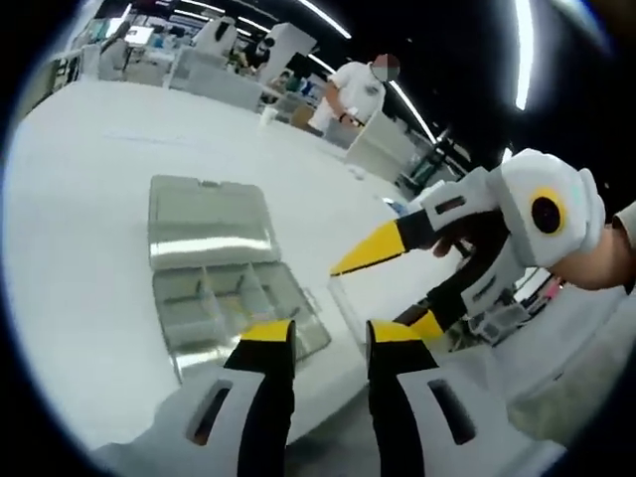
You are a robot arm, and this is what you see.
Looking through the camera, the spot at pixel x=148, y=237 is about 6.1 in away.
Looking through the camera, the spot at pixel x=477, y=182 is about 4.7 in away.
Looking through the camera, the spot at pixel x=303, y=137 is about 43.2 in away.
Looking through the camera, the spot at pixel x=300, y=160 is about 29.5 in away.
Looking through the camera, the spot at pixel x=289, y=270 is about 9.9 in away.
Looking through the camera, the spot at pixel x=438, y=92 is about 116.6 in away.
